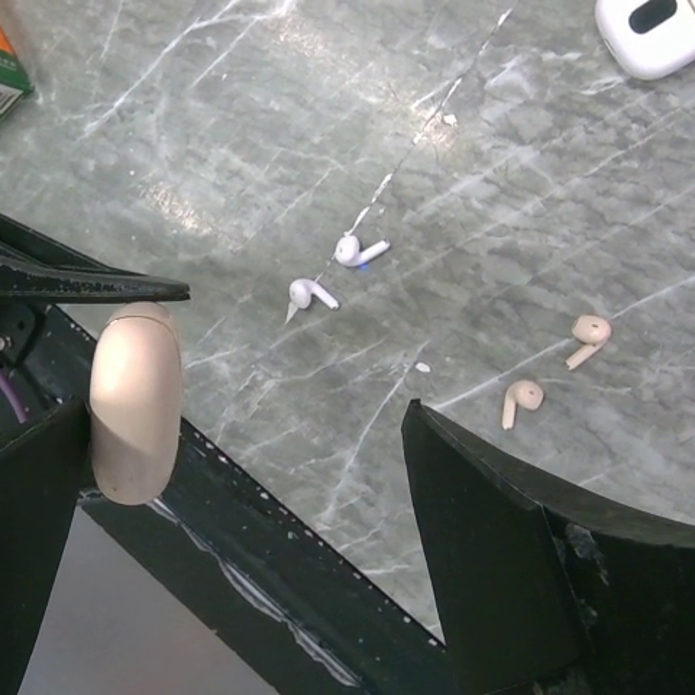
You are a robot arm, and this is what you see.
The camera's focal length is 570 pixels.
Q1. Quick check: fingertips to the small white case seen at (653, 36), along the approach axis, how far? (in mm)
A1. 198 millimeters more.

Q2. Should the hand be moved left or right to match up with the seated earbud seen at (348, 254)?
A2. For the seated earbud seen at (348, 254), it's right.

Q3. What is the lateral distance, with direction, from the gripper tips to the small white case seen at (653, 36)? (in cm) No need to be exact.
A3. 19 centimeters right, more or less.

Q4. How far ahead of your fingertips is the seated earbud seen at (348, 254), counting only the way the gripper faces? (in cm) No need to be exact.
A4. The seated earbud seen at (348, 254) is 18 centimeters ahead.

